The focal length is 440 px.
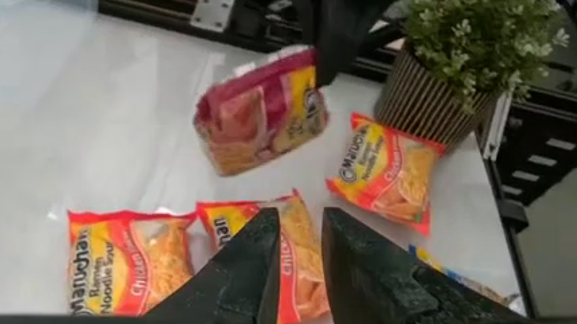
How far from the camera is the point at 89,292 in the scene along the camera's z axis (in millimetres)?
338

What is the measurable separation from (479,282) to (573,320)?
489 mm

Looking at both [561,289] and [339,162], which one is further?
[561,289]

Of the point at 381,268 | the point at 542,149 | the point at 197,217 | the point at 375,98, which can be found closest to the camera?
the point at 381,268

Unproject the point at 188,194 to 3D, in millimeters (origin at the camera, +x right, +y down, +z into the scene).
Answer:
(-106, 34, 458)

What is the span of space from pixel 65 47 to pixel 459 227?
1.712 feet

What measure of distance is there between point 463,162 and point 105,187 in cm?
45.0

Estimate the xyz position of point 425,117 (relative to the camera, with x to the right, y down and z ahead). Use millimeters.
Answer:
(165, -54, 537)

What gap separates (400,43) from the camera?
0.70 metres

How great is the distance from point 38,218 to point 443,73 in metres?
0.43

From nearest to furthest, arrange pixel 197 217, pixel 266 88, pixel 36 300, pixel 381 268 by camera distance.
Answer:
pixel 381 268, pixel 266 88, pixel 36 300, pixel 197 217

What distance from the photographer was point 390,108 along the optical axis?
0.57 meters

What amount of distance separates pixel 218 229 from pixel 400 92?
29.1 centimetres

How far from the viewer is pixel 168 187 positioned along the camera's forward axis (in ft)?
1.50

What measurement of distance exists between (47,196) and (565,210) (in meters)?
2.00

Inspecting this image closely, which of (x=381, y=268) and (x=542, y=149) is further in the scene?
(x=542, y=149)

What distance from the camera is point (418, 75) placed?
0.51 m

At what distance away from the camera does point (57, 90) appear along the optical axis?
0.50 m

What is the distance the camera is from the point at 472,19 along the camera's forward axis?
46.1 centimetres

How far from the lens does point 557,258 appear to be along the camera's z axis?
168.3 cm

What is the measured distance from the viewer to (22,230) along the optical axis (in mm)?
388

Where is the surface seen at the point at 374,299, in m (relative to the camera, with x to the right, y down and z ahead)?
(0.013, 0.022, 0.070)

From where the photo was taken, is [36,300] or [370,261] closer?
[370,261]
